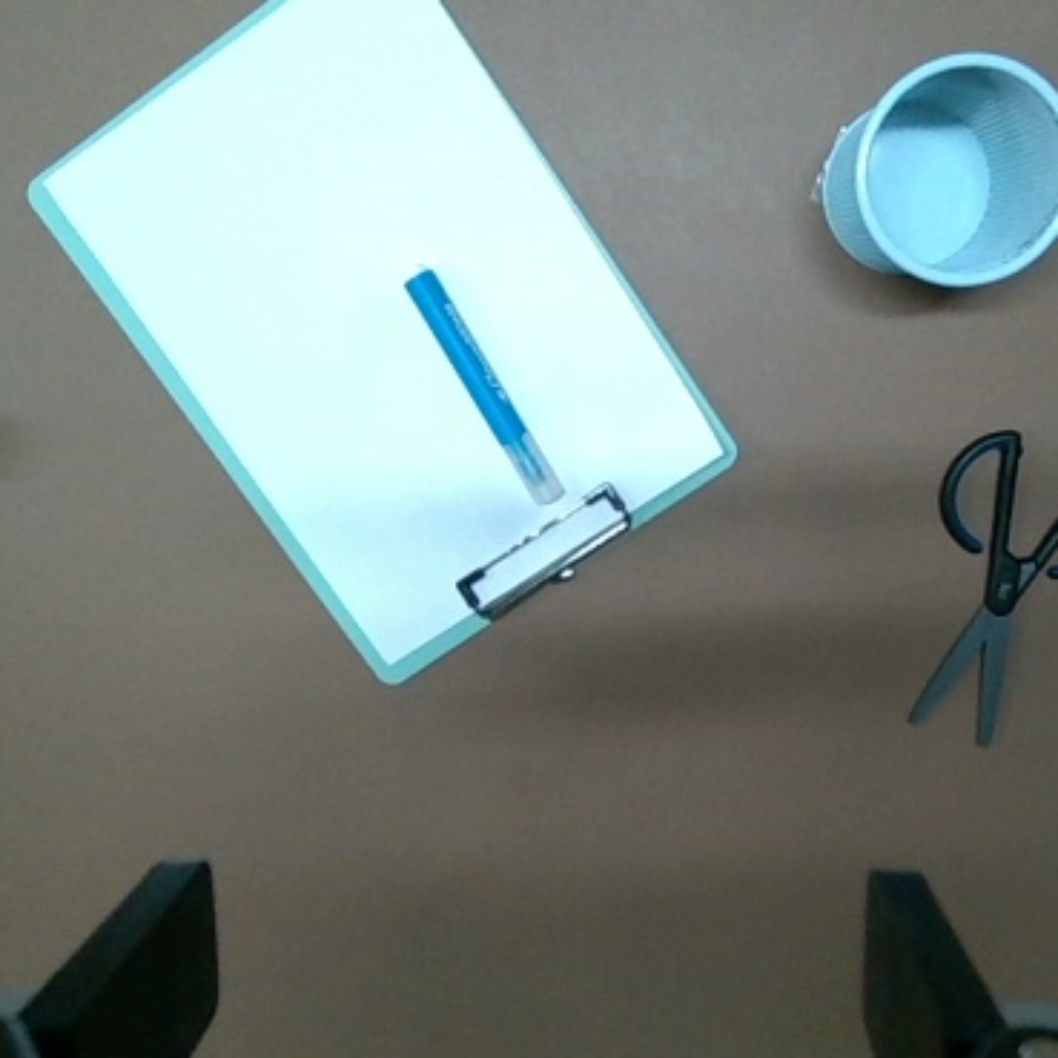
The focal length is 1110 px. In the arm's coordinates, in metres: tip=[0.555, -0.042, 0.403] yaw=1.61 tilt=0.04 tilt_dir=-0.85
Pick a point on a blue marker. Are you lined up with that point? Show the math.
Blue marker: pixel (440, 316)
Going straight down, the gripper lands at: (619, 502)
Error right in the image ≈ -0.085 m
Error up in the image ≈ 0.092 m
Image right, in the arm's axes = (cos(yaw), sin(yaw)) = (cos(1.61), sin(1.61)) = (-0.039, 0.999)
Image up, in the arm's axes = (-sin(yaw), cos(yaw)) = (-0.999, -0.039)
Move = error right × image right + error up × image up = -0.085 × (-0.039, 0.999) + 0.092 × (-0.999, -0.039) = (-0.089, -0.089) m
Target = tip + move = (0.555, -0.042) + (-0.089, -0.089) = (0.466, -0.131) m
Length of the move = √((-0.089)² + (-0.089)²) = 0.126 m
Lined up (within 0.02 m)? 0.126 ≥ 0.02, so no
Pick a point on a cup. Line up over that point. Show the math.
Cup: pixel (950, 187)
Going straight down, the gripper lands at: (619, 502)
Error right in the image ≈ 0.159 m
Error up in the image ≈ 0.151 m
Image right, in the arm's axes = (cos(yaw), sin(yaw)) = (cos(1.61), sin(1.61)) = (-0.039, 0.999)
Image up, in the arm's axes = (-sin(yaw), cos(yaw)) = (-0.999, -0.039)
Move = error right × image right + error up × image up = 0.159 × (-0.039, 0.999) + 0.151 × (-0.999, -0.039) = (-0.157, 0.153) m
Target = tip + move = (0.555, -0.042) + (-0.157, 0.153) = (0.398, 0.111) m
Length of the move = √((-0.157)² + 0.153²) = 0.219 m
Lined up before moving (within 0.02 m)? 0.219 ≥ 0.02, so no
